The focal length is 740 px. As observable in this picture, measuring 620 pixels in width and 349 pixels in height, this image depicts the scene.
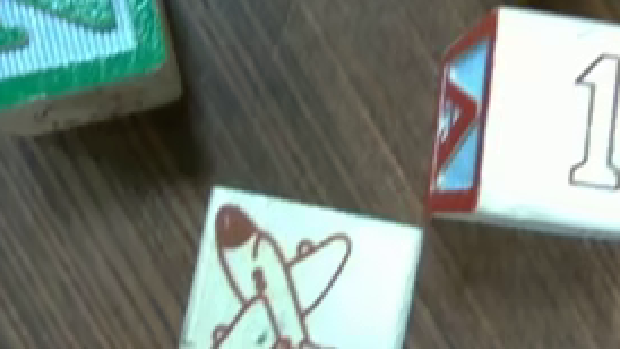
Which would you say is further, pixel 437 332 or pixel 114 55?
pixel 437 332

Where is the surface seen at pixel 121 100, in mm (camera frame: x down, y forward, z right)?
(-11, 113, -29)

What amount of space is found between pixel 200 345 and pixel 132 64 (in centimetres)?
3.9

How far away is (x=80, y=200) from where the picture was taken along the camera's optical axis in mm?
125

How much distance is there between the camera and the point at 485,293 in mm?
132

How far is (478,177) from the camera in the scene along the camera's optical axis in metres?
0.103

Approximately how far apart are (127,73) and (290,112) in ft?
0.125

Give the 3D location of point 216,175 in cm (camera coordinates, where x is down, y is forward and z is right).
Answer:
(0.0, 12.8, -1.6)

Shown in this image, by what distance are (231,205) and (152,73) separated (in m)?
0.021

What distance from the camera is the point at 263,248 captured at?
0.099 meters

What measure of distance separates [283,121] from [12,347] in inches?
2.38

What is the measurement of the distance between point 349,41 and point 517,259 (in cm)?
4.9

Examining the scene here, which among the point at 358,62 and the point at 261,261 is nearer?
the point at 261,261

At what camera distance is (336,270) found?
0.099 m

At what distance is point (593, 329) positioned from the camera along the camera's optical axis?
0.133 meters

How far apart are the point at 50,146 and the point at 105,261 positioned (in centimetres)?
2.2

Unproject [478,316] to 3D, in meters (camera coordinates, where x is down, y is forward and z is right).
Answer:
(0.025, 0.131, 0.030)

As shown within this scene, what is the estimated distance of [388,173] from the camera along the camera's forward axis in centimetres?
13.1

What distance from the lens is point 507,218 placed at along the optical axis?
10.7 cm

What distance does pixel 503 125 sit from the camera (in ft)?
0.336
